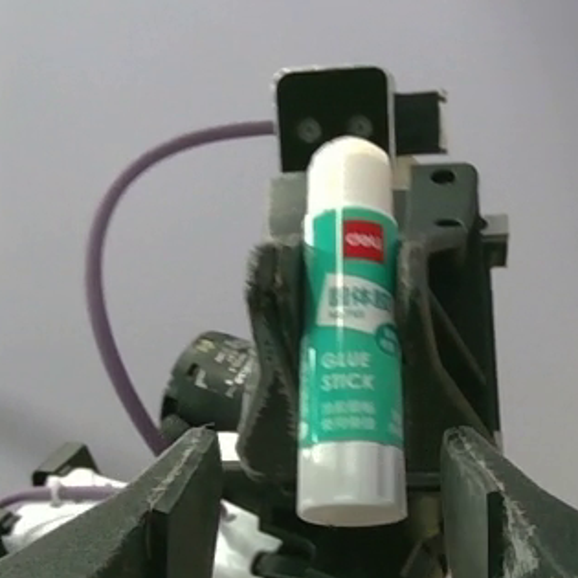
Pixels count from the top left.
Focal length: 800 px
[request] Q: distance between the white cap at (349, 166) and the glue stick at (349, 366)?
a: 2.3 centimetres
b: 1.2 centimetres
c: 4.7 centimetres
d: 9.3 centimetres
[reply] c
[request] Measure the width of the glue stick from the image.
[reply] 1.7 centimetres
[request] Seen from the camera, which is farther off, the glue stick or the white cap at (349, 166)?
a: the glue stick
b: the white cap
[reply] b
